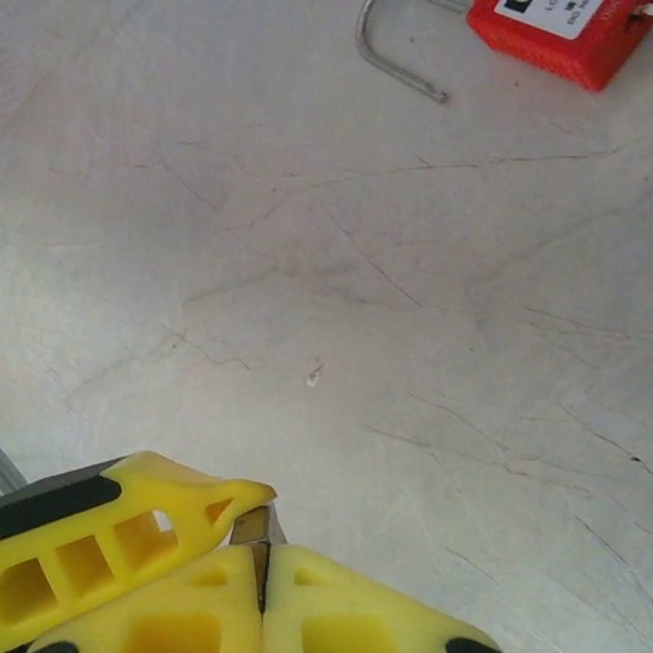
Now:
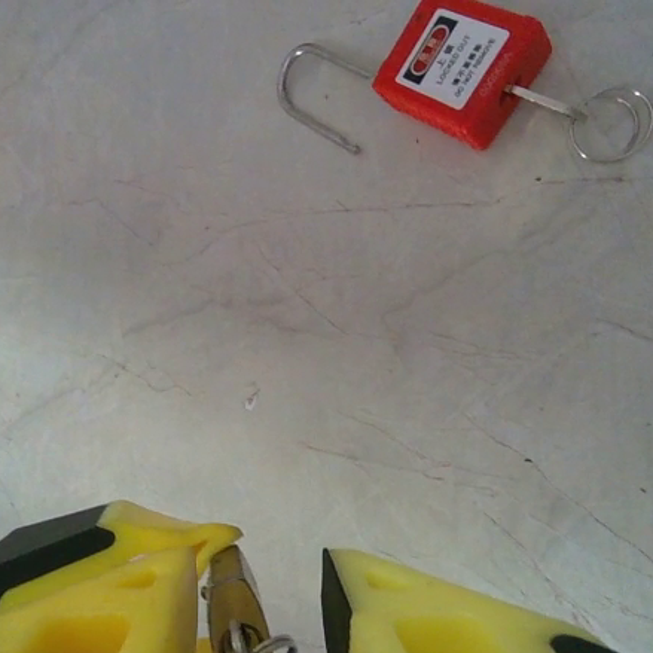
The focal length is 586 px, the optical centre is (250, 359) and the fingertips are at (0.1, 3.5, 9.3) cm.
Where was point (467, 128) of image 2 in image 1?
[581, 64]
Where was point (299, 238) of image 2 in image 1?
[374, 200]
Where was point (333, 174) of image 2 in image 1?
[416, 127]
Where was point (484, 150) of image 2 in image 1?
[600, 92]
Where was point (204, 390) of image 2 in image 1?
[264, 364]
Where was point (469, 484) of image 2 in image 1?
[559, 482]
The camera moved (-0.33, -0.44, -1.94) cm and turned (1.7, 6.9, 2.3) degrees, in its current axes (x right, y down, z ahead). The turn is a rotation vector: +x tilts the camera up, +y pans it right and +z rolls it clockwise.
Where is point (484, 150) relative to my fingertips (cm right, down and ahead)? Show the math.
Match in image 1: (600, 92)
Lens distortion: small
Without the rotation = (600, 92) rotated by (-1.7, -6.9, -2.3) degrees = (497, 116)
Parallax in y = 116 - 150 = -34 px
Pixels from centre = 116 - 359 = -243 px
Depth = (focal length * move down - pixels from centre * move ahead) / parallax = (586 * (-0.44) - (-243) * (-1.94)) / (-34) = (-257.84 - 471.42) / (-34) = -729.26 / (-34) = 21.4 cm
Right of the camera = (x - centre x) * depth / focal length = (484 - 250) * 21.4 / 586 = 8.5 cm
Down from the camera = (y - centre y) * depth / focal length = (150 - 359) * 21.4 / 586 = -7.6 cm
From the fingertips = (right, down, depth) - fingertips = (8.5, -7.6, 21.4) - (0.1, 3.5, 9.3) = (8.4, -11.1, 12.1) cm
Between the fingers? no
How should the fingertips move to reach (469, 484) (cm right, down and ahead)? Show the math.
Match in image 1: (559, 482)
Lens distortion: small, but there's too little parallax to triangulate reliably
Depth ≈ 20.4 cm
Right of the camera = (x - centre x) * depth / focal length = (469 - 250) * 20.4 / 586 = 7.6 cm
Down from the camera = (y - centre y) * depth / focal length = (484 - 359) * 20.4 / 586 = 4.4 cm
From the fingertips = (right, down, depth) - fingertips = (7.6, 4.4, 20.4) - (0.1, 3.5, 9.3) = (7.5, 0.9, 11.1) cm
Between the fingers? no
